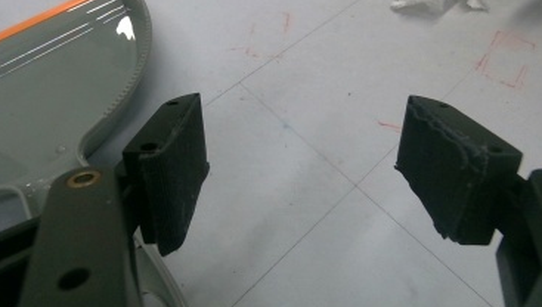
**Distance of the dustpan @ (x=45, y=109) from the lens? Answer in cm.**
about 18.8 cm

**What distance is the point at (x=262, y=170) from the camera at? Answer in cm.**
about 16.4 cm

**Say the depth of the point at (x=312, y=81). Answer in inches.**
about 7.5 in

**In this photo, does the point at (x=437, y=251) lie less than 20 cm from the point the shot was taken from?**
yep

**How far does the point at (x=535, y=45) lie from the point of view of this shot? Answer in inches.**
about 7.7 in

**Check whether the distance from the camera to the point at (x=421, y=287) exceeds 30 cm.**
nope

